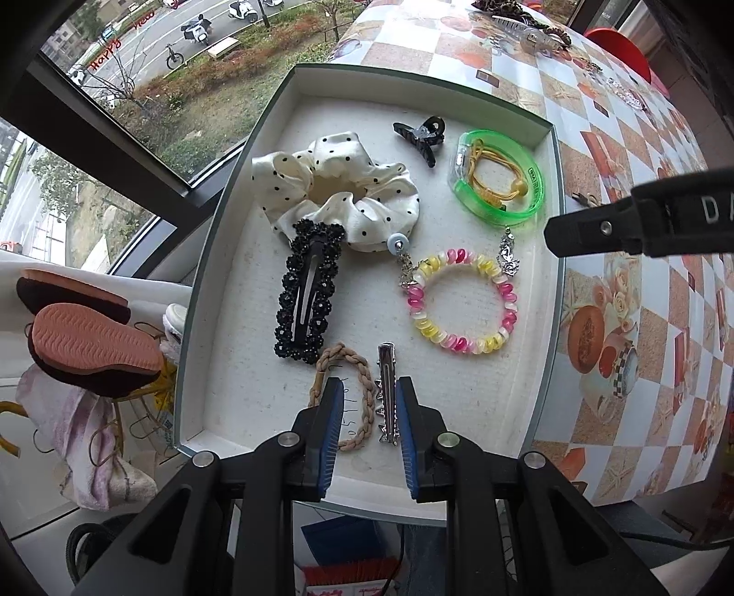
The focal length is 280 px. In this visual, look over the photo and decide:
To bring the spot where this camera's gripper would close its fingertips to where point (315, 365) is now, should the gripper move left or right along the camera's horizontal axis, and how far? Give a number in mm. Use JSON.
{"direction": "left", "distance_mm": 33}

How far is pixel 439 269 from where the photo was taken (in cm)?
17.3

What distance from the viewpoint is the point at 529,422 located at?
0.140m

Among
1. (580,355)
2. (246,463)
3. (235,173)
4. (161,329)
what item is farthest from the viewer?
(161,329)

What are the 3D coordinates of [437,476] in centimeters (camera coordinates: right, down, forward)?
(1.8, 4.4, 6.6)

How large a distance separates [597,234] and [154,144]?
1677 millimetres

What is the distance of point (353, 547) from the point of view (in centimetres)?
65.5

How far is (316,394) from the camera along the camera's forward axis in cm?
16.1

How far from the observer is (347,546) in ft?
2.147

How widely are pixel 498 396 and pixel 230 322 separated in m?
0.185

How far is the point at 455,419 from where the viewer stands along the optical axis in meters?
0.167

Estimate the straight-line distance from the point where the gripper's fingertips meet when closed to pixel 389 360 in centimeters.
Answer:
3.6

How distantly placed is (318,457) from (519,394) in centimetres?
14.5

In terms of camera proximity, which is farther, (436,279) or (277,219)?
(436,279)

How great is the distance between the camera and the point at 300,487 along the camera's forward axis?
6.3cm

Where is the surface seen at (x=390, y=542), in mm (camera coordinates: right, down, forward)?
(64, 736, 688)

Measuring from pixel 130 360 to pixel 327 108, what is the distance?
0.387 meters

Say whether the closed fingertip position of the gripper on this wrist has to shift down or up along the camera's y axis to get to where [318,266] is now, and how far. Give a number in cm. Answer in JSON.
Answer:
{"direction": "up", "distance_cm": 6.0}

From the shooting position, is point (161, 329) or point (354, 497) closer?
point (354, 497)

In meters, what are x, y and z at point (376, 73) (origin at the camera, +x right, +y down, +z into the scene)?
(0.005, -0.181, 0.156)

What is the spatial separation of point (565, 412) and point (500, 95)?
29.0 cm

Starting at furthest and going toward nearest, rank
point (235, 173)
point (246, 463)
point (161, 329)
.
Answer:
point (161, 329)
point (235, 173)
point (246, 463)

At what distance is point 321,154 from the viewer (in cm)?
14.3

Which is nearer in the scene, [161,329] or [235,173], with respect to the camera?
[235,173]

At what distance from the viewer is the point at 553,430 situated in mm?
169

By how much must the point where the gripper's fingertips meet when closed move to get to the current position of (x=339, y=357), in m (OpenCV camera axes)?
(-0.018, -0.008, 0.036)
